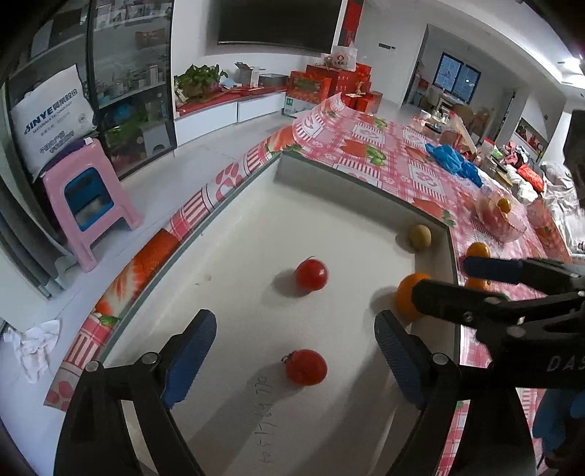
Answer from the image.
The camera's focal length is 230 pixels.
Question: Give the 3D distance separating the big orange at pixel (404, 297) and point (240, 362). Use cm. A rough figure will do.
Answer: 13 cm.

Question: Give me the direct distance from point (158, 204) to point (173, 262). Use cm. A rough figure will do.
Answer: 103 cm.

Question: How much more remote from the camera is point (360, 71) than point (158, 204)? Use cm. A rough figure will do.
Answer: 101 cm.

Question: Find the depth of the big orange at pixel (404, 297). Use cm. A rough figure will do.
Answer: 16 cm.

